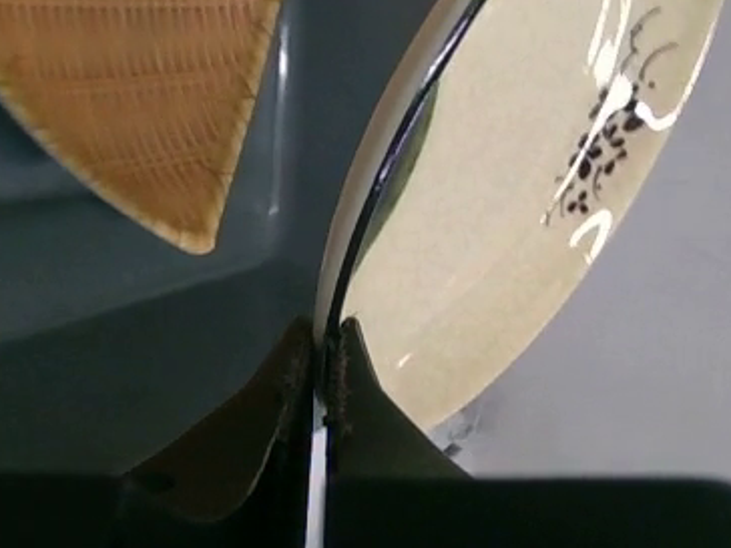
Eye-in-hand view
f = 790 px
Operator: Of the two, point 456,364 and point 587,430, which one is farther back?
Robot: The more distant is point 587,430.
Operator: Of the two, point 631,338 and point 250,404, which one is farther back?
Robot: The more distant is point 631,338.
Operator: Of the two, point 163,23 and point 264,235, which one is farther back?
Robot: The more distant is point 264,235.
Operator: camera to point 645,348 distance pls
Robot: 76.8 cm.
